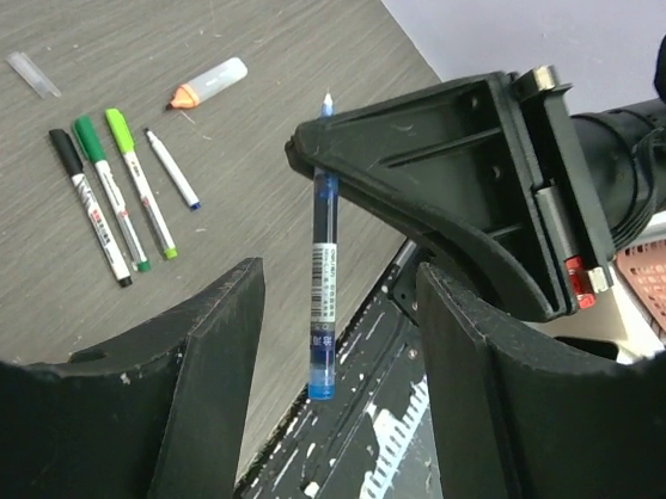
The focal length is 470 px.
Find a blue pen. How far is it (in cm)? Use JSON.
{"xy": [325, 183], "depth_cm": 18.5}
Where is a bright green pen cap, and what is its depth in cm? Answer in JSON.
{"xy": [115, 119], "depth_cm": 40.8}
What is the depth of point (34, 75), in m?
0.383
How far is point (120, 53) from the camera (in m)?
0.437
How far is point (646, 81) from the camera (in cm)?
62.2
